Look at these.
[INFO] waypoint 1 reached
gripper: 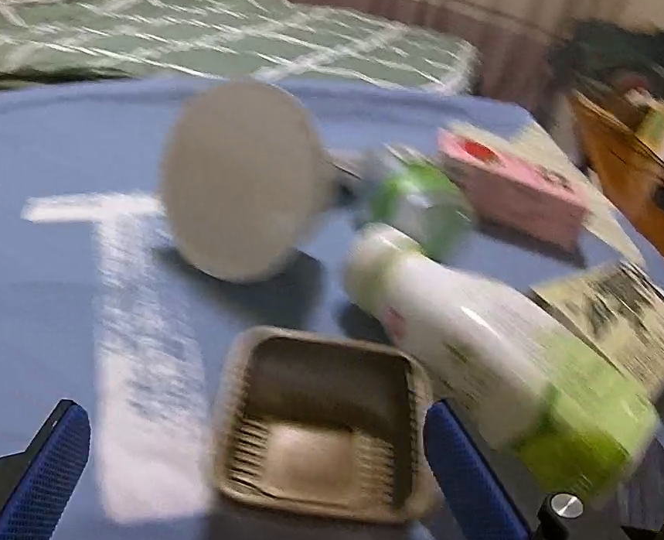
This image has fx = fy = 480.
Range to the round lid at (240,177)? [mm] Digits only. 215
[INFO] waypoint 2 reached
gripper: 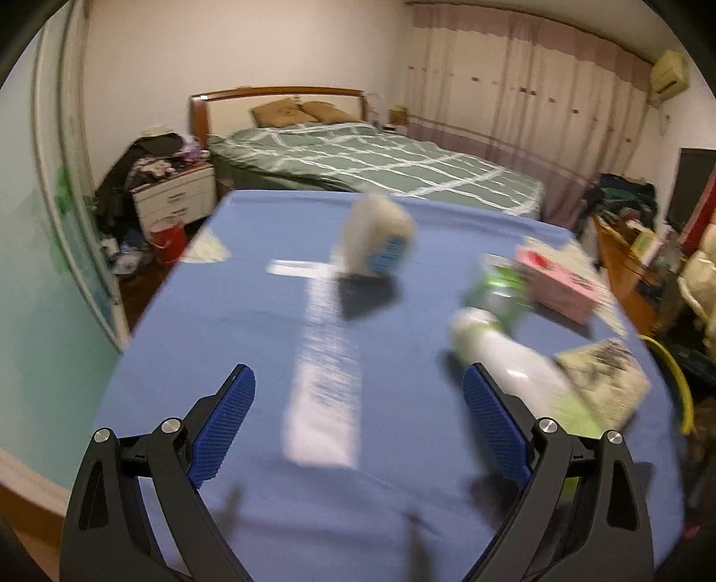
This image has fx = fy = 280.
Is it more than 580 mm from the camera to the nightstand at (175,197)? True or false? true
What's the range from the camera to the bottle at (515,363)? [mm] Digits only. 143
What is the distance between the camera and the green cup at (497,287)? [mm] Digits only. 206
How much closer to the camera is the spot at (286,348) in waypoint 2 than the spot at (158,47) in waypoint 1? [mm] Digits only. 949
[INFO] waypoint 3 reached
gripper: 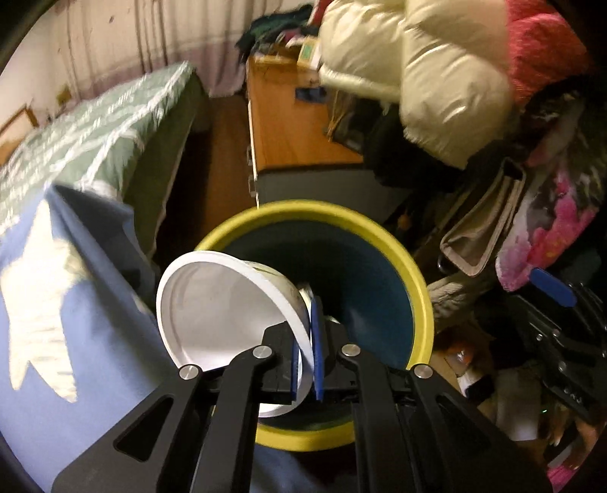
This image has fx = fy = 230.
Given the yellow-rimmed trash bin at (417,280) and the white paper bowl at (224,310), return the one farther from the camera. yellow-rimmed trash bin
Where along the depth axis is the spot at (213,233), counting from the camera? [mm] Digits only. 216
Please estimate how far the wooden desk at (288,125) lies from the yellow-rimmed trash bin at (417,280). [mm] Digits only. 561
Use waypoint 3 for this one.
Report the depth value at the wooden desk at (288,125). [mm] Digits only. 589
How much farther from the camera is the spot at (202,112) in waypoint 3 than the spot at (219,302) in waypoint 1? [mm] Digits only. 1399
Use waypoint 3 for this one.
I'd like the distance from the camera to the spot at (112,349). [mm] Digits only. 111
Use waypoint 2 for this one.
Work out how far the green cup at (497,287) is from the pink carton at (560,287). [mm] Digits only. 116
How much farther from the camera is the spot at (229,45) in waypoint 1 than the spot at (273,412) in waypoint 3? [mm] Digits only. 1165
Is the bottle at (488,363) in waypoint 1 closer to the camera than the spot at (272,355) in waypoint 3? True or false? false
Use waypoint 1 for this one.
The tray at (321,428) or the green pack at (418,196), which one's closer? tray
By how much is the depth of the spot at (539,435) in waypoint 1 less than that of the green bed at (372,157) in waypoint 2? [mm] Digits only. 1315
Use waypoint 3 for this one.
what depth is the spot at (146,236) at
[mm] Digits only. 678
